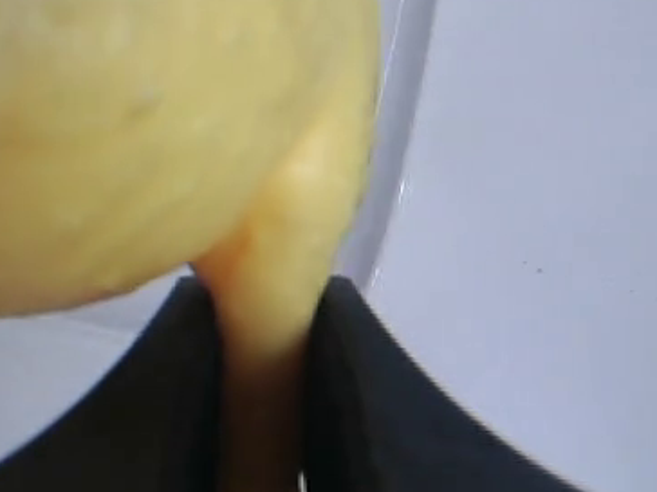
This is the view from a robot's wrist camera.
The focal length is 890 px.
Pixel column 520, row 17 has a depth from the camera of 364mm.
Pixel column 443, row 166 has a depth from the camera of 345mm.
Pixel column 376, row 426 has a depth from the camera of 82mm.
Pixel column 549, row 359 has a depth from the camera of 343mm.
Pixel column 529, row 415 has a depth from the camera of 338mm.
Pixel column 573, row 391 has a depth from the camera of 343mm.
